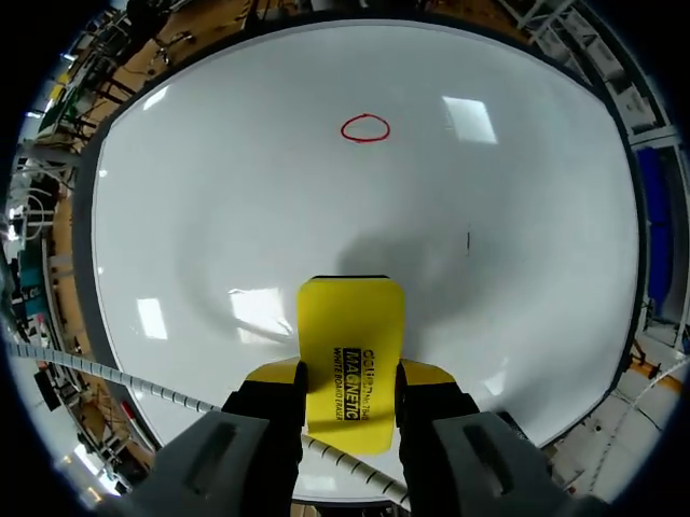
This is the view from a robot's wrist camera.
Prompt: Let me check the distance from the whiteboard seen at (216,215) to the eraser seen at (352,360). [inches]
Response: 5.7 in.

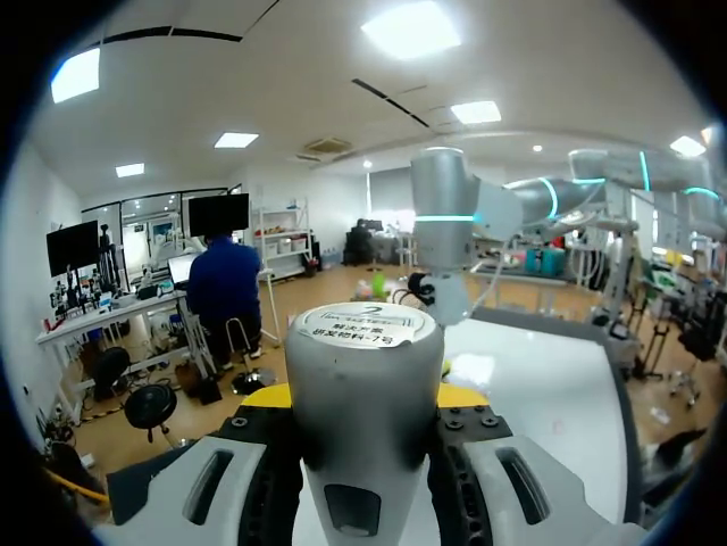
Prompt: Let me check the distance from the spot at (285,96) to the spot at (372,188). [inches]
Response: 154.3 in.

